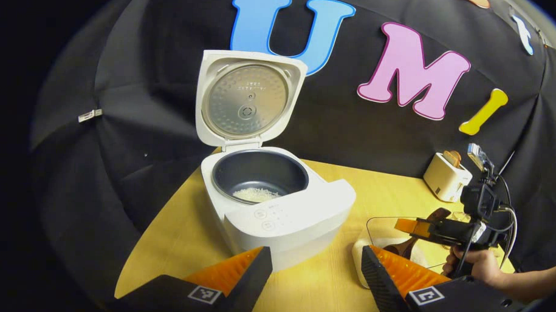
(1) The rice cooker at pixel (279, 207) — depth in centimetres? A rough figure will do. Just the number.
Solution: 27
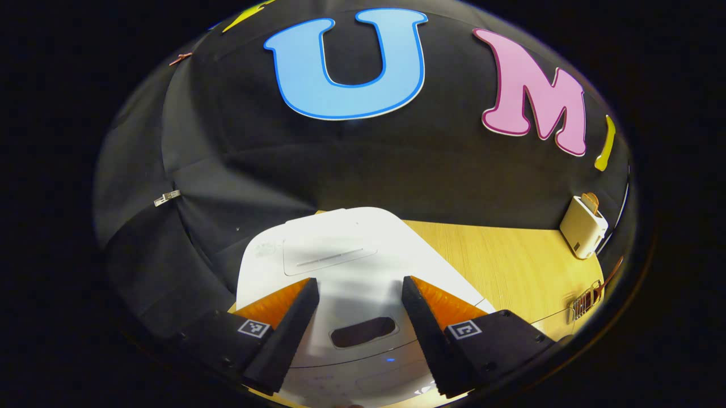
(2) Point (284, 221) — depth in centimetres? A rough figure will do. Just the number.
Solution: 63
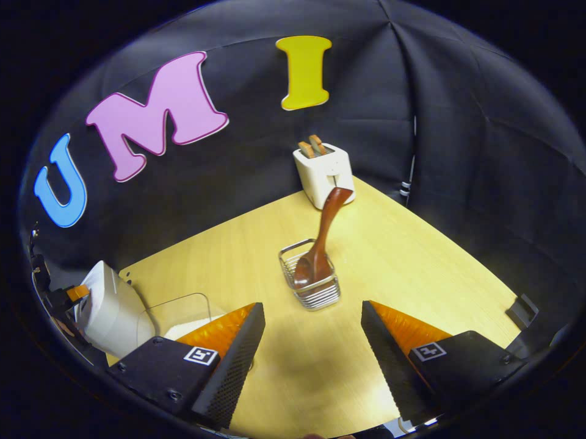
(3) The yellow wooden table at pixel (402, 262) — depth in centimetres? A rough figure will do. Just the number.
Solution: 34
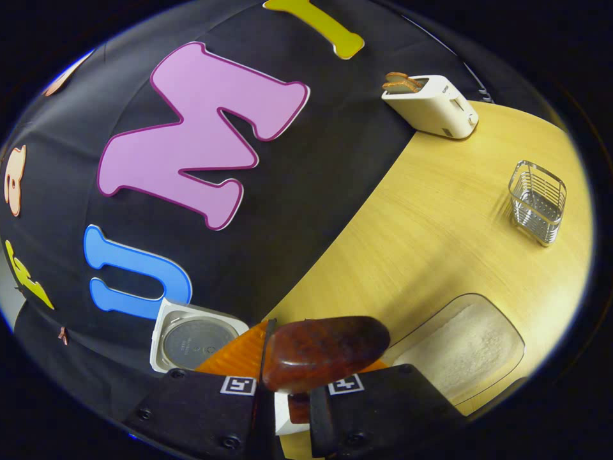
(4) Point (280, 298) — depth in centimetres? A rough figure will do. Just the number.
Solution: 64
